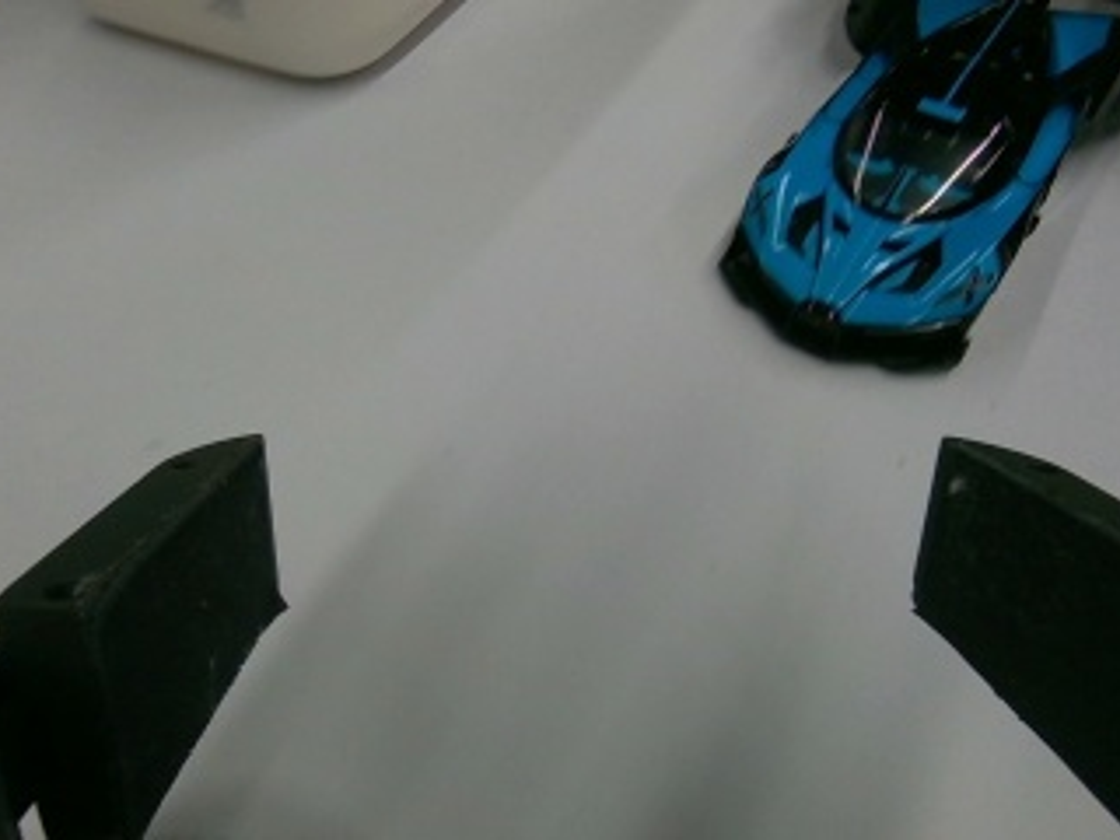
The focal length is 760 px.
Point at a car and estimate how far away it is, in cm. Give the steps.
Location: (897, 197)
Edges: (826, 104), (1034, 220)
Span in the image = sqrt((1034 - 826)^2 + (220 - 104)^2) = 238 px
Physical span: about 6.4 cm
Distance from the camera = focal length * physical span / span in the image = 760 * 6.4 / 238 = 20.4 cm
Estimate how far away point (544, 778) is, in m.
0.153
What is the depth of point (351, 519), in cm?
18.9
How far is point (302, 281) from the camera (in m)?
0.234
